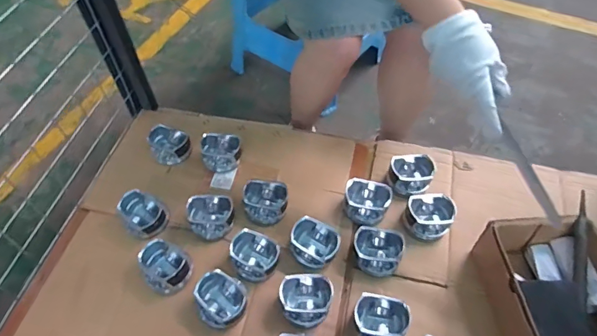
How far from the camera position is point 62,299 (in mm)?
650

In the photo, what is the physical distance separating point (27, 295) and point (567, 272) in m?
0.821

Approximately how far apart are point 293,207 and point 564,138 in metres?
0.851

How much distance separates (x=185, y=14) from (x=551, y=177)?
4.016 ft

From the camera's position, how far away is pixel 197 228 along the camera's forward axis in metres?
0.703

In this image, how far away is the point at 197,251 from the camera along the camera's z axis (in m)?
0.693

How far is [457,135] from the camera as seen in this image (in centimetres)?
109.3

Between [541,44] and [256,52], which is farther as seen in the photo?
[541,44]

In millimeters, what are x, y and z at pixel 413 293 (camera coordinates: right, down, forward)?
(178, 193, 657)

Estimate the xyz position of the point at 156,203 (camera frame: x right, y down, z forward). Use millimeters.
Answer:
(-244, 60, 717)

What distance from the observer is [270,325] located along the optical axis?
2.083ft

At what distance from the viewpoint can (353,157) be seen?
83.6 cm

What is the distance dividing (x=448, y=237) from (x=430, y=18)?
363 mm

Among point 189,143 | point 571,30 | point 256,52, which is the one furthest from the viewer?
point 571,30

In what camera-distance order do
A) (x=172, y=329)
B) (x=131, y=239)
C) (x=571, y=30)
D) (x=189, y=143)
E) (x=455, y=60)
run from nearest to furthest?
(x=455, y=60) < (x=172, y=329) < (x=131, y=239) < (x=189, y=143) < (x=571, y=30)

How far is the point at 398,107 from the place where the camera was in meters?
0.869

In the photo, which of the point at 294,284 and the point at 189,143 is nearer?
the point at 294,284

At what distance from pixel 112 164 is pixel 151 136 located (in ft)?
0.341

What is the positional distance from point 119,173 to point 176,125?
150 mm

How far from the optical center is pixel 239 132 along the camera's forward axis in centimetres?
84.8

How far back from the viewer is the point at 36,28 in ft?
4.652

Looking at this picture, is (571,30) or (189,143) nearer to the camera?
(189,143)

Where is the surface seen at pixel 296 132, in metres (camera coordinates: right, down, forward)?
(-0.004, -0.072, 0.858)
